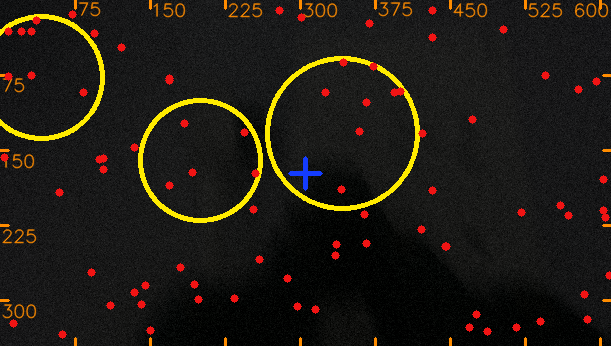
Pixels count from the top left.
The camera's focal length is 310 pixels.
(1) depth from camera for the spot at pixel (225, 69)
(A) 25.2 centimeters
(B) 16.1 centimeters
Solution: B
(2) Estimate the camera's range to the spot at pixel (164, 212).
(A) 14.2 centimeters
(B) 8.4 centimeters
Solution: A
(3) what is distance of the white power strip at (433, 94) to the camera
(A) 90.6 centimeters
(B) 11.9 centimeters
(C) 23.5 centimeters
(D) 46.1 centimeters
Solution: B
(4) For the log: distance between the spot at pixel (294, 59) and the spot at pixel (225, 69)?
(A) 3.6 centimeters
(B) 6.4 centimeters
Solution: A
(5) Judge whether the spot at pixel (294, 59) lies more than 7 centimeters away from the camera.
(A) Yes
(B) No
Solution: A
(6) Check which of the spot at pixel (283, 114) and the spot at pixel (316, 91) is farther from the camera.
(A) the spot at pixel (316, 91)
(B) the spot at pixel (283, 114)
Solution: B
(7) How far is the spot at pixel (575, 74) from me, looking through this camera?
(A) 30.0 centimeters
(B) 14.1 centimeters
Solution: B
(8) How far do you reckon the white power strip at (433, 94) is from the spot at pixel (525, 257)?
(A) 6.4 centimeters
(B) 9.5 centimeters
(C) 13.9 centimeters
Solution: A
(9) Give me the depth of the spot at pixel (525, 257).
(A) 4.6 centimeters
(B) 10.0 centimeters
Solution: B
